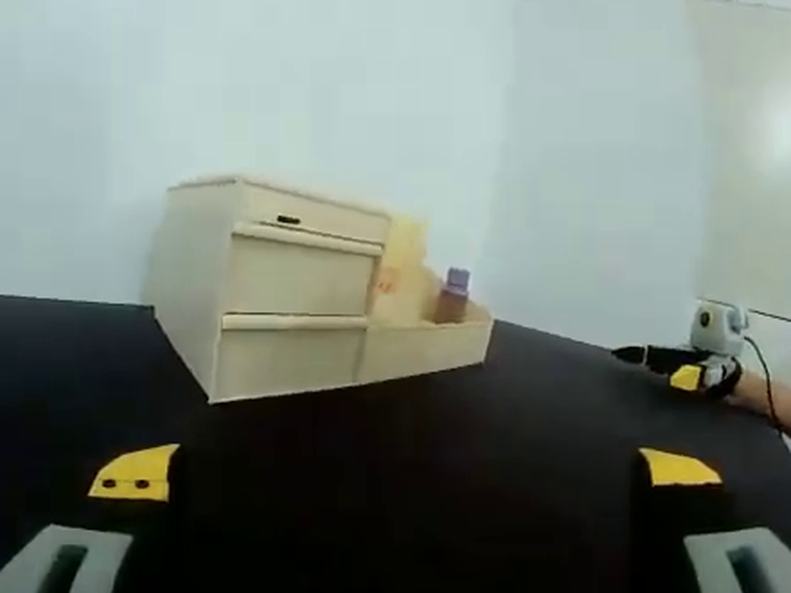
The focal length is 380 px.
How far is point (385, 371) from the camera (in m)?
0.337
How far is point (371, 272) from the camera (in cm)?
30.1
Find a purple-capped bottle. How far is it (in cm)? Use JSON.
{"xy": [453, 295], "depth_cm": 45.1}
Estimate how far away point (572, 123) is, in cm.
78.0
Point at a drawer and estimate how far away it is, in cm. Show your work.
Position in the image: (284, 272)
Edges: (299, 312), (302, 231)
Size in pixels = sqrt((302 - 299)^2 + (312 - 231)^2) = 81 px
True size: about 5.7 cm
Distance from the camera = focal length * true size / size in pixels = 380 * 5.7 / 81 = 26.7 cm
